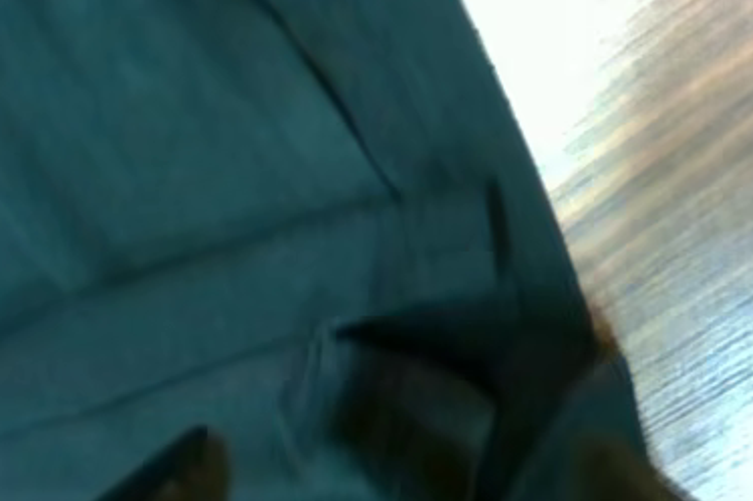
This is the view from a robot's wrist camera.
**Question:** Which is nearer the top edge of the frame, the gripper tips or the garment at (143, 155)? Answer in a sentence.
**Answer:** The garment at (143, 155) is closer to the top edge than the gripper tips.

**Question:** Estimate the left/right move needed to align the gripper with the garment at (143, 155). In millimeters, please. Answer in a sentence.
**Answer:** The arm's lateral step to align the jaws with the garment at (143, 155) is 65 millimeters left.

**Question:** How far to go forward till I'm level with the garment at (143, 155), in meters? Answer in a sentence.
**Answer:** The gripper's remaining advance to be level with the garment at (143, 155) is 0.087 meters.

